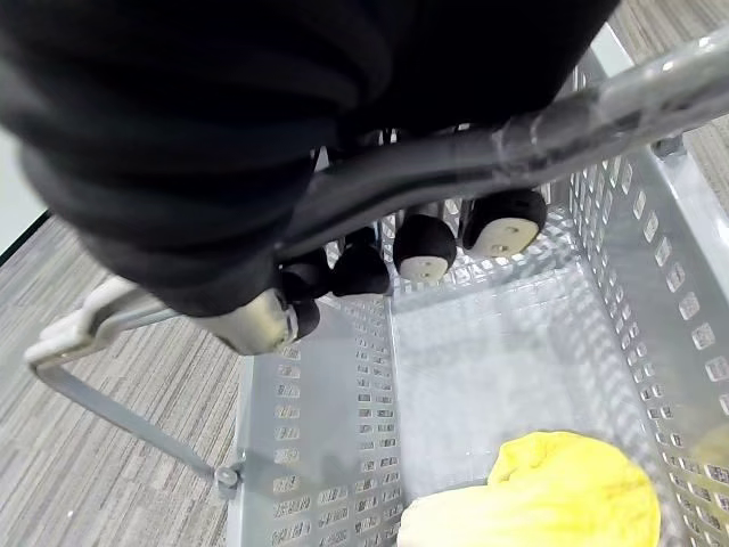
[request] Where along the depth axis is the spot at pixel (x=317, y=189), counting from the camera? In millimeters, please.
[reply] Somewhere near 74 mm.
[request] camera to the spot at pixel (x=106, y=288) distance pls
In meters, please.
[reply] Somewhere near 0.109 m.
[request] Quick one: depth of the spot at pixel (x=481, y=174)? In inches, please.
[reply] It's 2.7 in away.
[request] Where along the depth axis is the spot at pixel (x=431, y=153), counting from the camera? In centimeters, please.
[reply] Close to 6.8 cm.
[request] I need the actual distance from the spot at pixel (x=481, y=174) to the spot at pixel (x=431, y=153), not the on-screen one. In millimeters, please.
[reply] That's roughly 11 mm.
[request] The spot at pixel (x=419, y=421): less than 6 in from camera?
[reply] No.
